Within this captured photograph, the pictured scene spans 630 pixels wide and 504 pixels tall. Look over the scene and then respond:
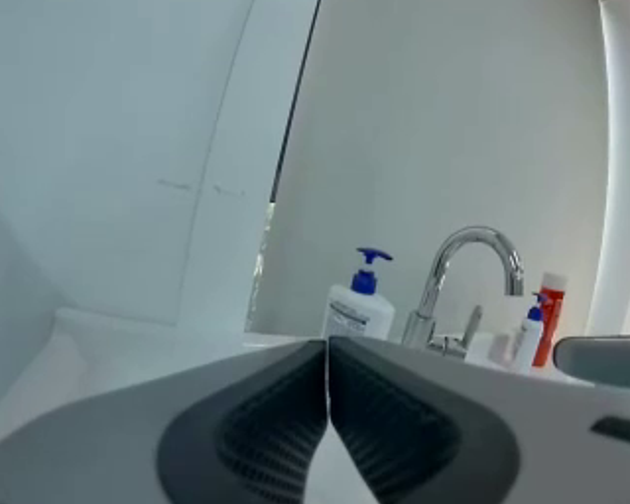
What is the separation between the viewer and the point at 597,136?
96.4cm

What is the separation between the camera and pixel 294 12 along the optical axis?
350 mm

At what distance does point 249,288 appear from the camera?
41.1 cm

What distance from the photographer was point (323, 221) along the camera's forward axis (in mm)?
595

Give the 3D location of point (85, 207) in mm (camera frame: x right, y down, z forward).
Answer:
(-294, -45, 327)

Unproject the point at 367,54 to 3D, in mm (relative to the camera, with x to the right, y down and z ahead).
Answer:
(115, -437, 558)

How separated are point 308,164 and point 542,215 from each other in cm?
83.7

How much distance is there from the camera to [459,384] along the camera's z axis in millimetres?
77

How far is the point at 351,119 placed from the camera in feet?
1.883

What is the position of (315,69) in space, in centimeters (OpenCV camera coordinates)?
(-0.1, -37.0, 53.1)

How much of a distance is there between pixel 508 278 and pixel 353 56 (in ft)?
1.756

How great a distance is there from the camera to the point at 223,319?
0.409 m

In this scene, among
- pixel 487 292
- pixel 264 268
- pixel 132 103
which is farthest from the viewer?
pixel 487 292

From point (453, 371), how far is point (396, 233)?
0.595 meters

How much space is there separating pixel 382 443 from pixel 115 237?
0.385 m

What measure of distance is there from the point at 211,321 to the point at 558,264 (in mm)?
1170

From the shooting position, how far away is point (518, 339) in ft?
1.773

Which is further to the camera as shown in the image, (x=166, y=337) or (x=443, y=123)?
(x=443, y=123)

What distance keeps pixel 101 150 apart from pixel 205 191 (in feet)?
0.485

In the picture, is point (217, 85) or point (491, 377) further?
point (217, 85)

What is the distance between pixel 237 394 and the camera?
0.078m

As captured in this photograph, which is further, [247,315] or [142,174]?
[247,315]

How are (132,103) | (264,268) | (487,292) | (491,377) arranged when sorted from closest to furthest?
(491,377)
(132,103)
(264,268)
(487,292)
